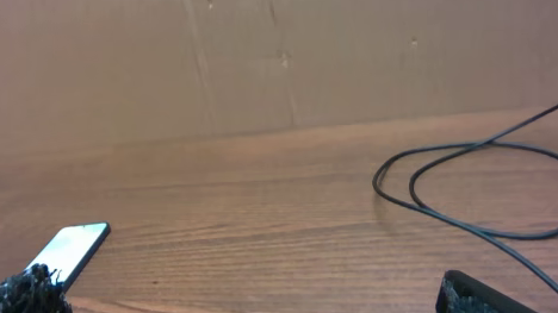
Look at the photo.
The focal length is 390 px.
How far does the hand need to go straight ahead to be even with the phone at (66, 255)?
Approximately 289 mm.
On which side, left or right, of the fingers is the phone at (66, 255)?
Left, that's it.
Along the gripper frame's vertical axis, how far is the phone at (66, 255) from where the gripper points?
It's 236 mm down in the gripper's frame.
